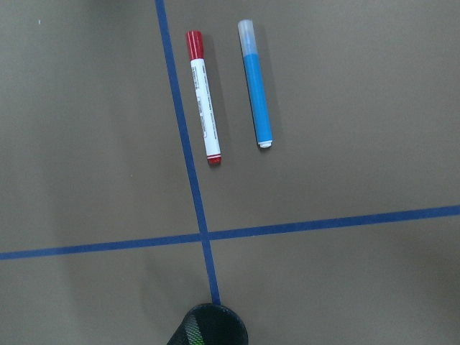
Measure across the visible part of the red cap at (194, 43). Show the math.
Real size ≈ 3.1 cm
Endpoints: (193, 30), (197, 58)
Size in the image = √((197 − 193)² + (58 − 30)²) = 28 px
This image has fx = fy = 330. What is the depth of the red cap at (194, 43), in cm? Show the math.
Depth = focal length × real size ÷ size in the image = 330 × 3.1 ÷ 28 = 36.5 cm
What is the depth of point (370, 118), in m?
0.336
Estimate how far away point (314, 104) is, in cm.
34.7
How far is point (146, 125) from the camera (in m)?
0.396
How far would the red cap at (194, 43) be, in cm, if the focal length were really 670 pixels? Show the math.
Depth = focal length × real size ÷ size in the image = 670 × 3.1 ÷ 28 = 74.2 cm
